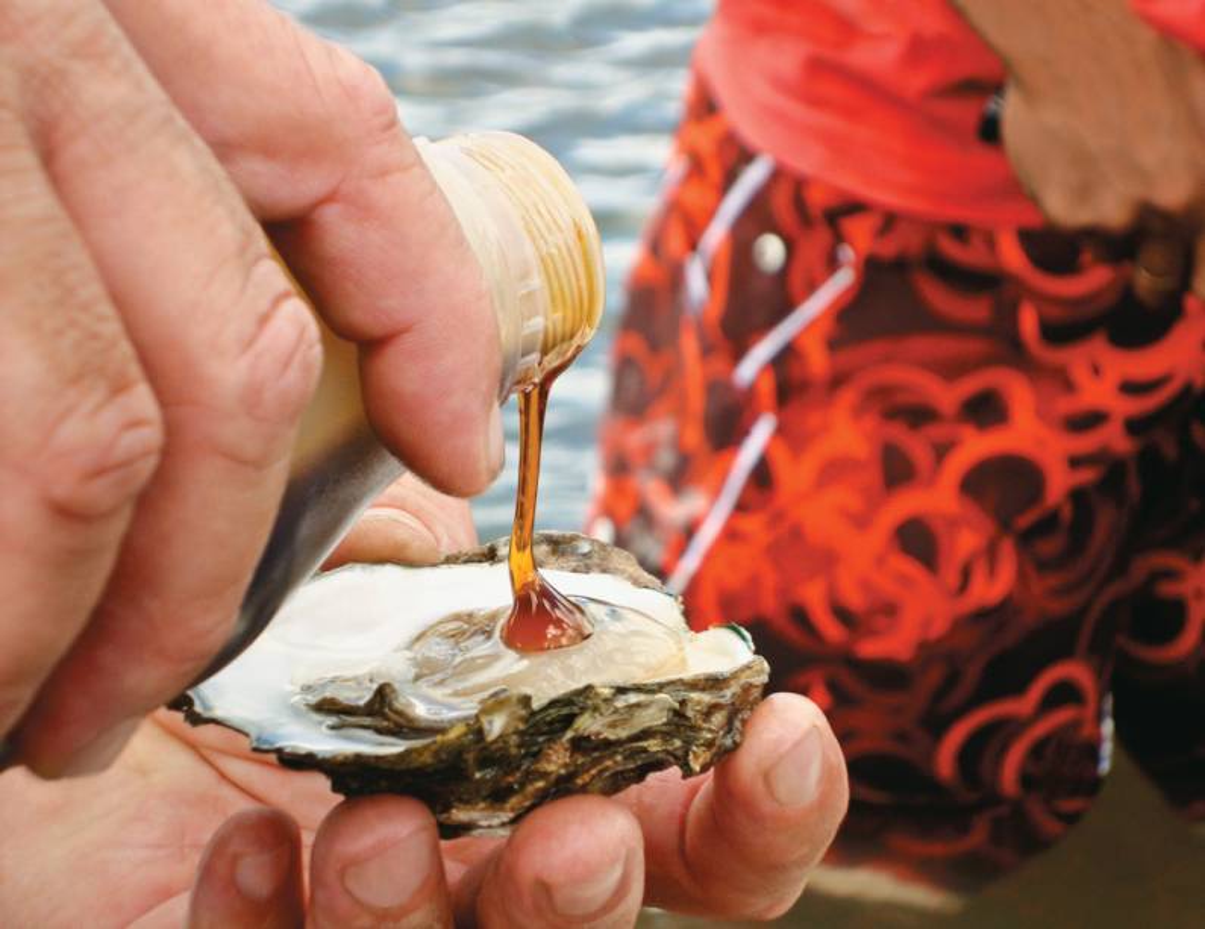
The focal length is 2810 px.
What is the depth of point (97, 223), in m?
0.302
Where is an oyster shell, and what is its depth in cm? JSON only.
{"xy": [476, 693], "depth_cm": 42.1}
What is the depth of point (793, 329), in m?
0.552
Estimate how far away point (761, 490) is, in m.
0.562
